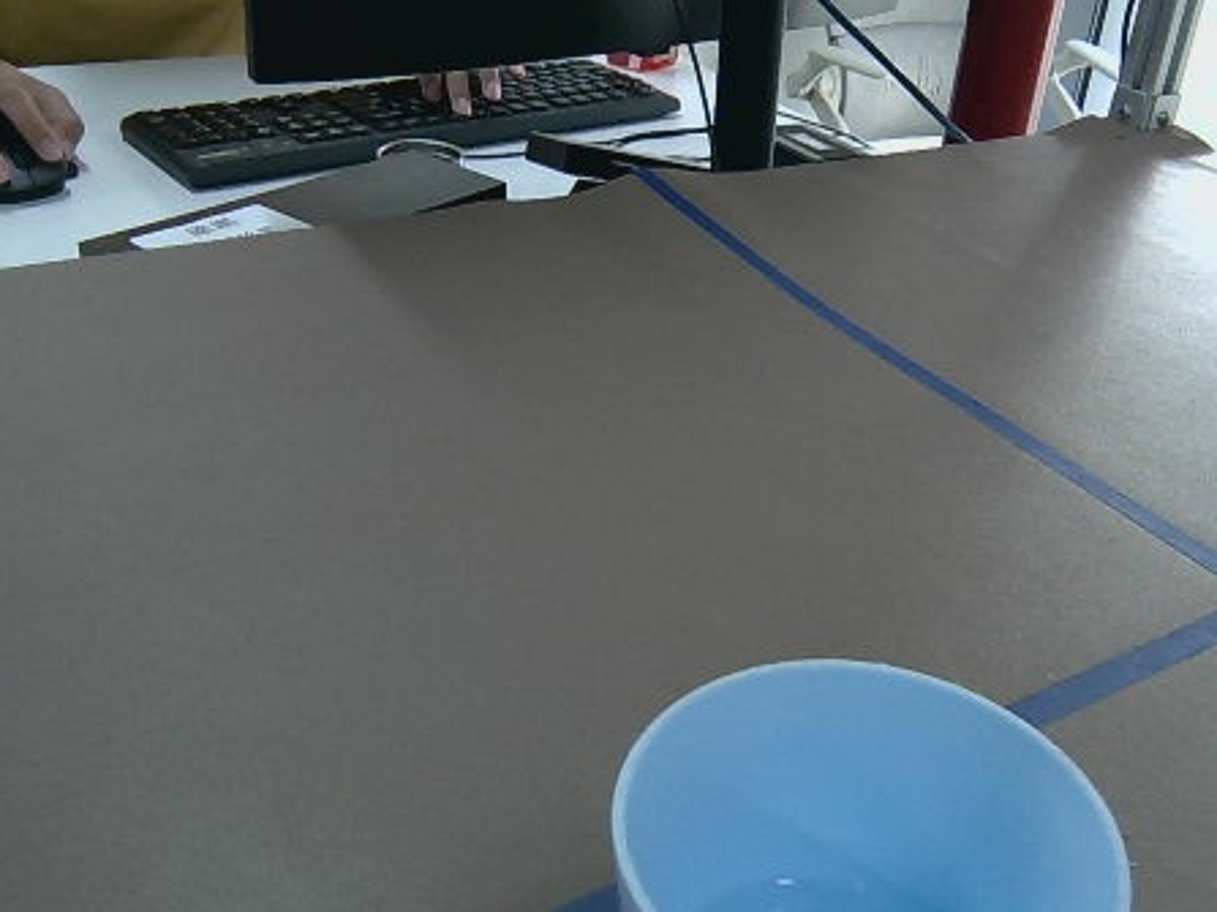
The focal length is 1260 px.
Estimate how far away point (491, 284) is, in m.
0.558
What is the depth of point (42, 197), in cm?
83.1
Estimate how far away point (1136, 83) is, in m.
0.835
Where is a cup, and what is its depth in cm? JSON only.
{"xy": [875, 877], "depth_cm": 23.5}
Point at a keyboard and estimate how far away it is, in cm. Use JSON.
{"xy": [230, 142], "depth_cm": 89.5}
